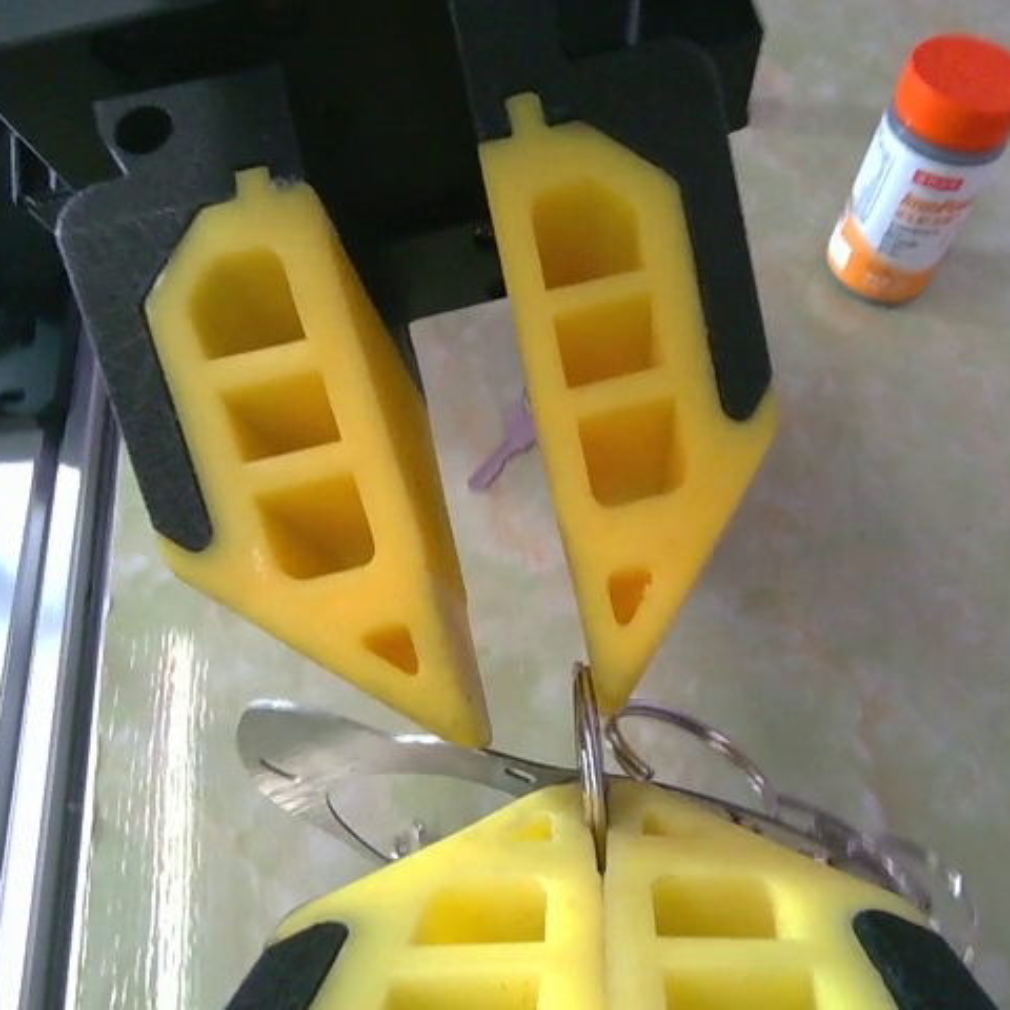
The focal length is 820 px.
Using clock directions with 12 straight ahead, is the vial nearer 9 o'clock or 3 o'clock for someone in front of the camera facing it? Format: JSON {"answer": "9 o'clock"}
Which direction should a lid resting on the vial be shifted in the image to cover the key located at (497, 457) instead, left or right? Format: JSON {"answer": "left"}
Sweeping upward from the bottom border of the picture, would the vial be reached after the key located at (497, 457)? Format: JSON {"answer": "yes"}
